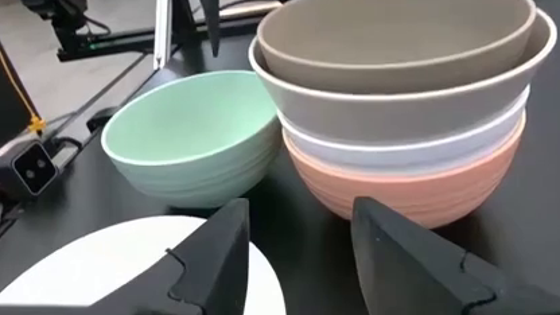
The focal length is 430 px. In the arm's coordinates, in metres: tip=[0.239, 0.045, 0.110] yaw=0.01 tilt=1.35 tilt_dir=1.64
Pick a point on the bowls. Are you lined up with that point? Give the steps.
Bowls: pixel (374, 187)
Where the gripper would land if lowered vertically: below the image
Gap right in the image ≈ 0.031 m
Gap up in the image ≈ 0.074 m
Image right, in the arm's axes = (cos(yaw), sin(yaw)) = (cos(0.01), sin(0.01)) = (1.000, 0.010)
Image up, in the arm's axes = (-sin(yaw), cos(yaw)) = (-0.010, 1.000)
Move = gap right × image right + gap up × image up = 0.031 × (1.000, 0.010) + 0.074 × (-0.010, 1.000) = (0.030, 0.074) m
Target = tip + move = (0.239, 0.045) + (0.030, 0.074) = (0.269, 0.119) m
Distance to move = √(0.030² + 0.074²) = 0.080 m
Lined up (within 0.02 m)? 0.080 ≥ 0.02, so no
